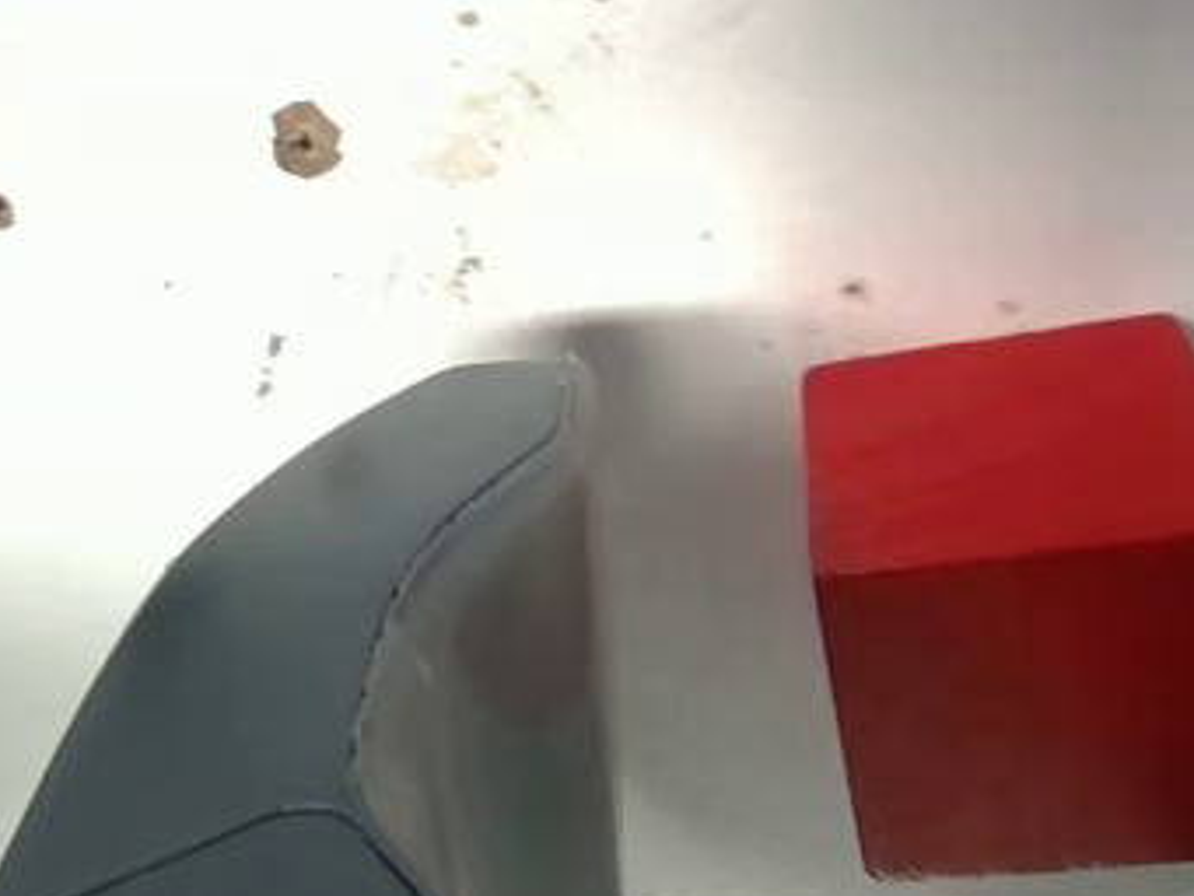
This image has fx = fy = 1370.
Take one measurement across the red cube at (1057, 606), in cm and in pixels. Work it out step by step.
True size ≈ 5.2 cm
Edge pixels: (1019, 338), (1094, 862)
Apparent size = √((1094 - 1019)² + (862 - 338)²) = 529 px
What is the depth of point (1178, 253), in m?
0.139
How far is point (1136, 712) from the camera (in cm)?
11.6
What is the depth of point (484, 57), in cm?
13.7
